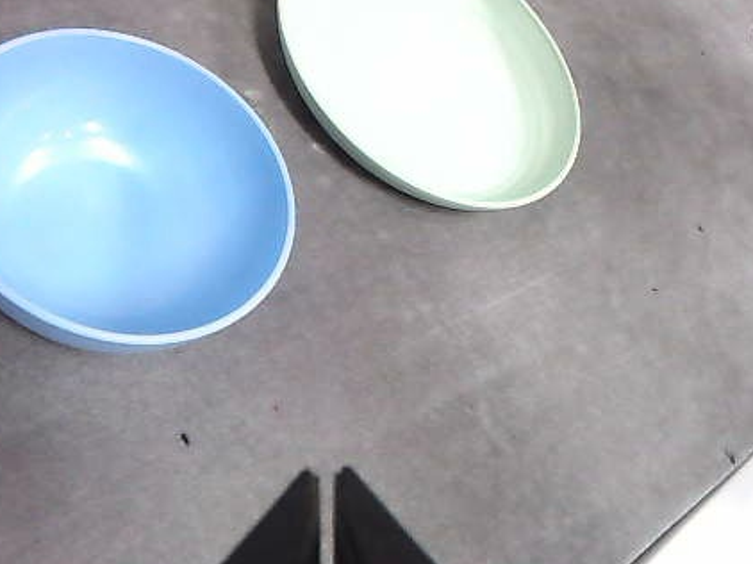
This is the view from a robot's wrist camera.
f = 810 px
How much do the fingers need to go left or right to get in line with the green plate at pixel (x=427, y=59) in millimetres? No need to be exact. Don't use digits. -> Right: fifty-nine millimetres.
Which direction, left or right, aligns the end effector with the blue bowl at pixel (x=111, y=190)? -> Left.
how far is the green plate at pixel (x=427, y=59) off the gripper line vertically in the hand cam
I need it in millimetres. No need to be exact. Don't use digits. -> Up: thirty-five millimetres.
